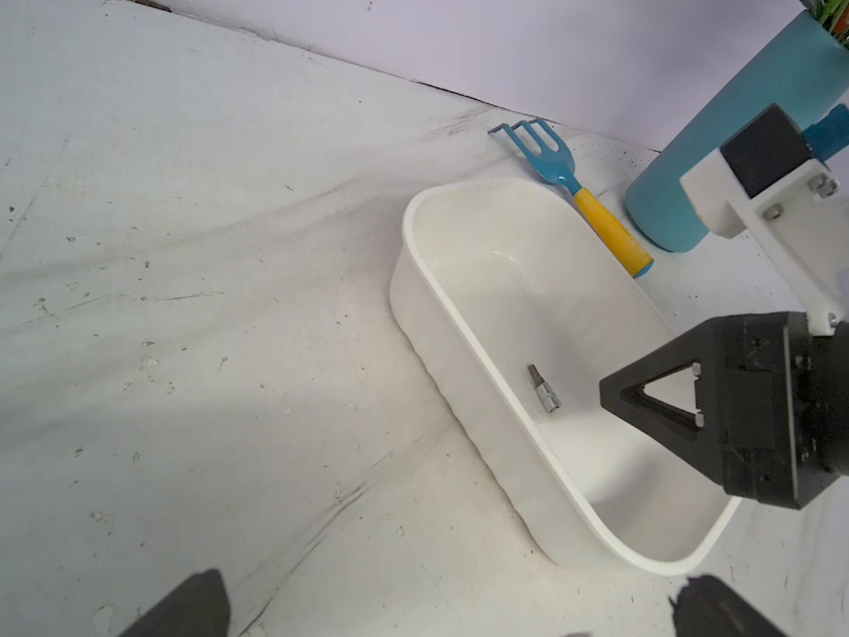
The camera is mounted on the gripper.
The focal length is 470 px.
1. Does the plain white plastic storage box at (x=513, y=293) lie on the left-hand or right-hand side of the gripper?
right
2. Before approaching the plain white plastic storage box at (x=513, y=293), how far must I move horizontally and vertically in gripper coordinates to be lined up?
Move 4.4cm right and 5.4cm down.
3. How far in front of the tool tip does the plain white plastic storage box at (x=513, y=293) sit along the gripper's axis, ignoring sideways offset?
28.8cm along the approach axis.
